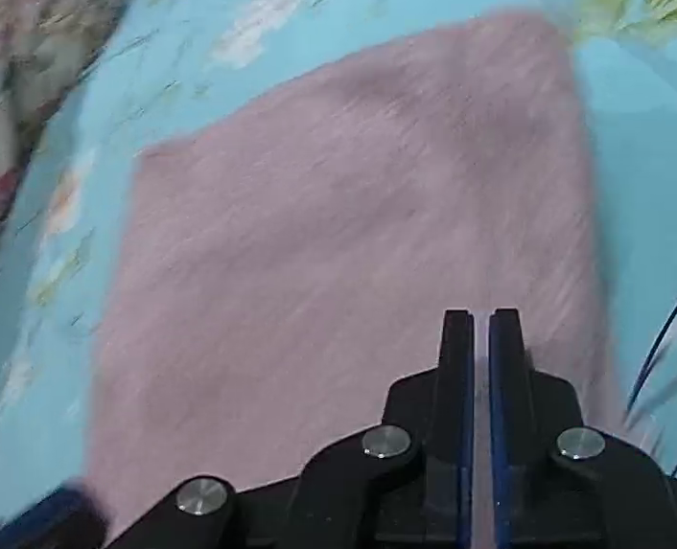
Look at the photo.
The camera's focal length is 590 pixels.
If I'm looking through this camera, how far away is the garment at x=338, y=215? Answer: 195 mm.
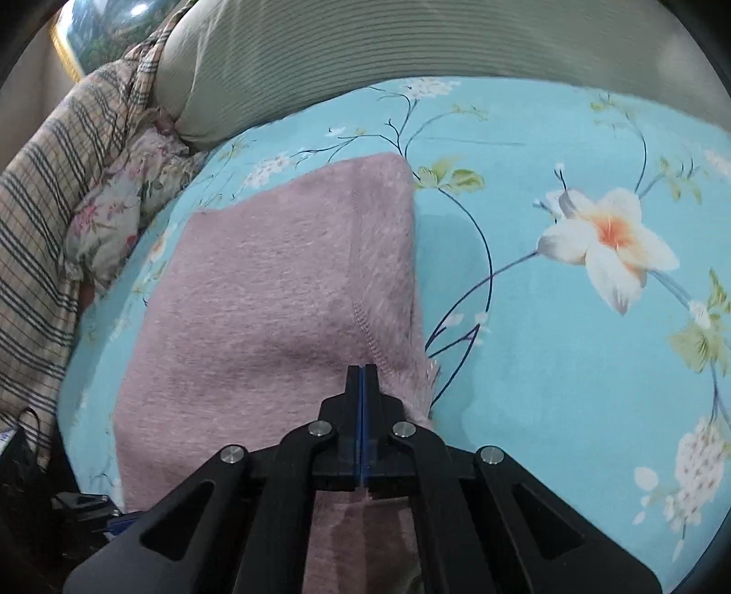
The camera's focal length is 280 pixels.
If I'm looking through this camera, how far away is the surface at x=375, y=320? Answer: 117 mm.
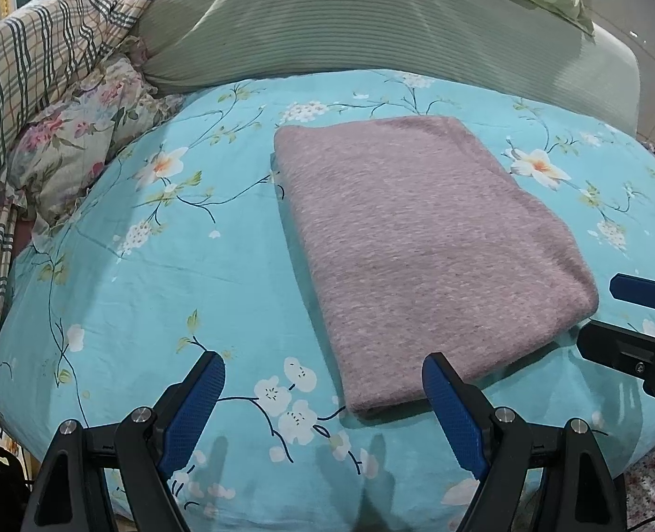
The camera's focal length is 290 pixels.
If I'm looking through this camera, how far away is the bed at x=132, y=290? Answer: 233 mm.
